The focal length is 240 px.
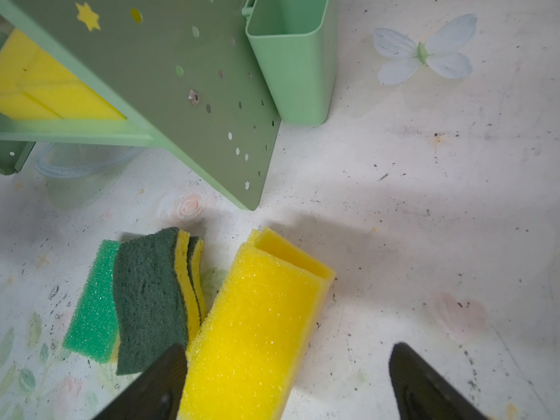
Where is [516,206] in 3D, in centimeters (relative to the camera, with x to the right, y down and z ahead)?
(19.5, -0.3, 18.7)

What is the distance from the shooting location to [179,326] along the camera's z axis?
192 mm

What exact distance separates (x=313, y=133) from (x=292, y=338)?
20.5 cm

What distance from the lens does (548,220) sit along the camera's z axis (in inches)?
6.95

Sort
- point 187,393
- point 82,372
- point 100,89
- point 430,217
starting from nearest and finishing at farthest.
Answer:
point 100,89, point 187,393, point 430,217, point 82,372

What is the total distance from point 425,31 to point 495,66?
0.09m

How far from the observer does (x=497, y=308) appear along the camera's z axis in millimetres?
168

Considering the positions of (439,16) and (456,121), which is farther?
(439,16)

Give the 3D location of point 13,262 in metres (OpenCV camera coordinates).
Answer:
(-0.406, 0.075, 0.371)

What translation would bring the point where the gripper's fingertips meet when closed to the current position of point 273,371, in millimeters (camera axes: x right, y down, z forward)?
(-6, 40, 51)

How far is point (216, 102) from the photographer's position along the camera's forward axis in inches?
7.32

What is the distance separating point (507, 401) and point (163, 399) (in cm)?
21.7

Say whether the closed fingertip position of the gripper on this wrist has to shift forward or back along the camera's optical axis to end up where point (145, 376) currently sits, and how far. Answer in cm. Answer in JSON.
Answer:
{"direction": "back", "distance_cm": 1.8}

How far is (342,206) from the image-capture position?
0.763 ft

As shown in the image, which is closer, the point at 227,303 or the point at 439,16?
the point at 227,303

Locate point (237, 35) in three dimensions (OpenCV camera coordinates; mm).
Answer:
(-34, -133, 201)

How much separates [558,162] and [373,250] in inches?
6.40

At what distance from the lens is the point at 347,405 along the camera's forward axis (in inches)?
6.94

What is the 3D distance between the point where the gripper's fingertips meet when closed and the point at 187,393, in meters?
0.11

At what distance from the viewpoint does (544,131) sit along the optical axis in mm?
199

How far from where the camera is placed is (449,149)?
0.718ft

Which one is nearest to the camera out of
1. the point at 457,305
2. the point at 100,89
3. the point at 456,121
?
the point at 100,89

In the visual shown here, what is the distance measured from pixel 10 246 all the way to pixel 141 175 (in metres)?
0.26

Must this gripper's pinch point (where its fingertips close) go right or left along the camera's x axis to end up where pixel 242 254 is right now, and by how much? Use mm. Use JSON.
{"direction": "left", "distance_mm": 30}

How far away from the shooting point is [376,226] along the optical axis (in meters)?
0.22

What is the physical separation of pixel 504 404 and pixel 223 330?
198 mm

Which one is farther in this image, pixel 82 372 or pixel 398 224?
pixel 82 372
